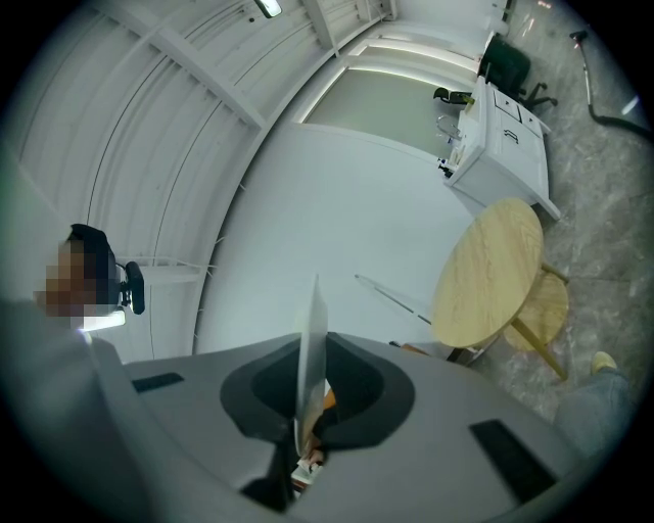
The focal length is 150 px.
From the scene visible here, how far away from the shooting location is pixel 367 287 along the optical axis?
3.859ft

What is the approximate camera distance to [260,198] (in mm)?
1517

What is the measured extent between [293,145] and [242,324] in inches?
80.58

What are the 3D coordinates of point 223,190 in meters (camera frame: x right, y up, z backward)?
(-1.143, 0.757, -1.457)

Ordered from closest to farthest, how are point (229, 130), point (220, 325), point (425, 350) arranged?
point (425, 350) → point (229, 130) → point (220, 325)

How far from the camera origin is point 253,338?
1.498 m

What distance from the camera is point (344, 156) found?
1.258 meters

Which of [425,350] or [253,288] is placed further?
[253,288]

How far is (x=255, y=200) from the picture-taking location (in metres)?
1.532

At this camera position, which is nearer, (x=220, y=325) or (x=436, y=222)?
(x=436, y=222)

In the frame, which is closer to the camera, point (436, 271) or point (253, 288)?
point (436, 271)

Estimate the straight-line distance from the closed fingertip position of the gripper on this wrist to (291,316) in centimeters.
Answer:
138.3

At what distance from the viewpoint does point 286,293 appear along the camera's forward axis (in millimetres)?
1384

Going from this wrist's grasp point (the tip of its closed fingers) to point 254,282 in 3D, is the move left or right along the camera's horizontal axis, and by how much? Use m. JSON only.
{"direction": "left", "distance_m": 0.723}

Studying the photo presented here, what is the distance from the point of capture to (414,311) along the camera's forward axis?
106.1 centimetres

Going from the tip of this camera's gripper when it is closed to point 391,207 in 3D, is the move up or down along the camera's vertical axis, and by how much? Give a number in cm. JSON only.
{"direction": "up", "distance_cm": 45.3}

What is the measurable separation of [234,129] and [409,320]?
253.4cm

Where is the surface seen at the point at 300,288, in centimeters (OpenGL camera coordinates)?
(-22.2, -26.7, -134.2)

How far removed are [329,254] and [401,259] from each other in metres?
0.568

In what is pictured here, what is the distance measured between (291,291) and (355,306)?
577 millimetres

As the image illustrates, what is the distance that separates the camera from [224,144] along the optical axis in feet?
4.158

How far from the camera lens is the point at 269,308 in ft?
4.726

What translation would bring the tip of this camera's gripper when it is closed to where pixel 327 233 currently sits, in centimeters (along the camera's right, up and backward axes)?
(1.9, 26.3, -117.7)

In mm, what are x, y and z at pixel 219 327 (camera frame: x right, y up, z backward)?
(-1386, -897, -1678)

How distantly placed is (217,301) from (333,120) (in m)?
2.603

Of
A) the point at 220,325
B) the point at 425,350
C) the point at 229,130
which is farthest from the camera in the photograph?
the point at 220,325

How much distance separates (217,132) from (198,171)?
1.476ft
